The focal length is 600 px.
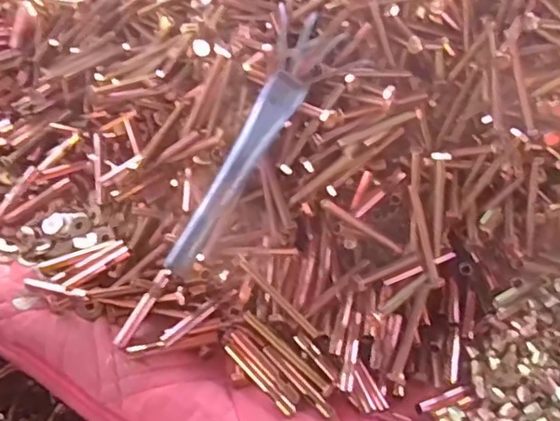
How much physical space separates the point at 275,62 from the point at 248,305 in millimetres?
243

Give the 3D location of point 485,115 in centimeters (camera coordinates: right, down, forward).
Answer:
(21.0, -9.7, 61.5)

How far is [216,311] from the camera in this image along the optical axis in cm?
58.5

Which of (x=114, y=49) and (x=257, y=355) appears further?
(x=114, y=49)

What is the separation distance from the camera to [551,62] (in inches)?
24.21

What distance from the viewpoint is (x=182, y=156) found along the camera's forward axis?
2.060ft

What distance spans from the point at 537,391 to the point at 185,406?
312 mm

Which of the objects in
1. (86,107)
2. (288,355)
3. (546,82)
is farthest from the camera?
(86,107)

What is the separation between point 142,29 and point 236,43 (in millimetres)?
238

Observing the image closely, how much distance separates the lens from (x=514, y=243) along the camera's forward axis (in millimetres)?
610

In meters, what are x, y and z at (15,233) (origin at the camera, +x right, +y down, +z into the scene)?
(-0.307, 0.027, 0.693)

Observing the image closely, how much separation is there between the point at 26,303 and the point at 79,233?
0.10 m

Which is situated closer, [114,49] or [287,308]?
[287,308]

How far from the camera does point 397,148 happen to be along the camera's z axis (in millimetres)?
610

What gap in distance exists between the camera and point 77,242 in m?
0.66

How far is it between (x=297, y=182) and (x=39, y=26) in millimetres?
442

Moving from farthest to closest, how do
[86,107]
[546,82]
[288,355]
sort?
[86,107]
[546,82]
[288,355]

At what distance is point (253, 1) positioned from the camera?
0.68 metres

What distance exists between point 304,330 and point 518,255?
233mm

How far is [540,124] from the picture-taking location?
0.60 m

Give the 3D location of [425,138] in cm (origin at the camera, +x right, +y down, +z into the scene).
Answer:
(15.3, -7.6, 63.2)

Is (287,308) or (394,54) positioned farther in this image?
(394,54)

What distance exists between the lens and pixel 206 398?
536 mm
